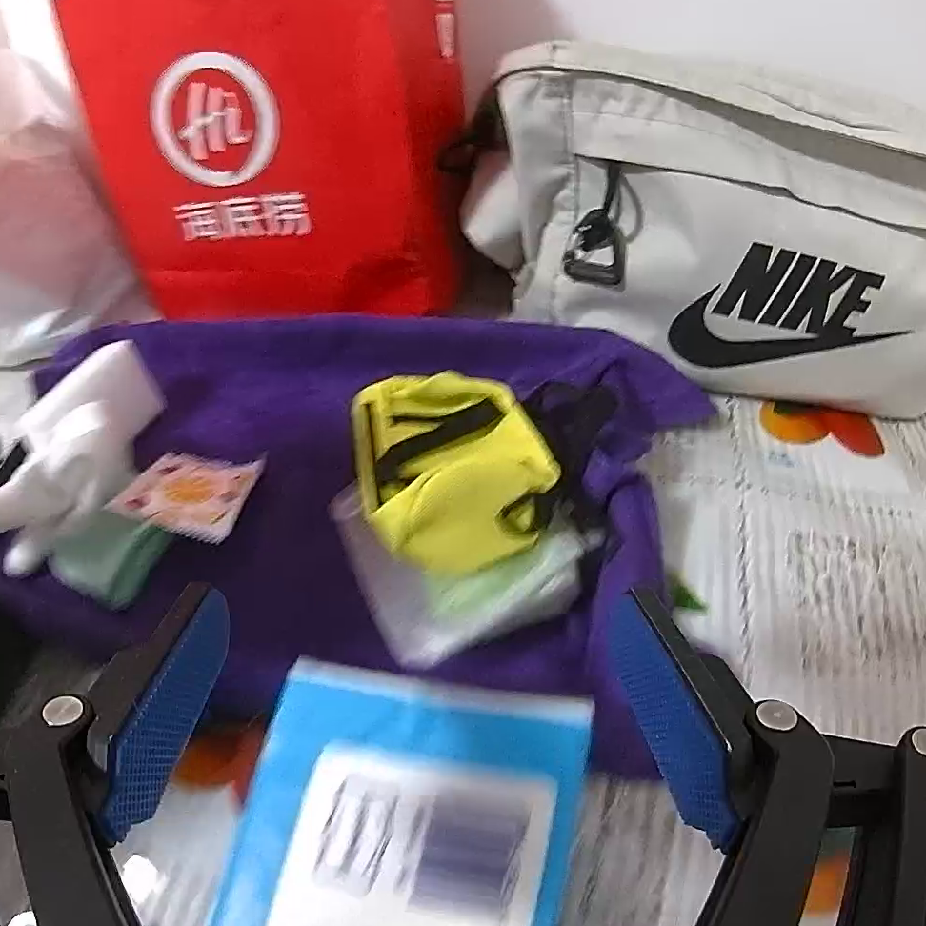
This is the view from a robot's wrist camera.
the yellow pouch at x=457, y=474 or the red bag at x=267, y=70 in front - The yellow pouch.
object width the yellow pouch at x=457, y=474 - 0.074 m.
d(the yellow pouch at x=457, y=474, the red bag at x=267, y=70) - 0.234 m.
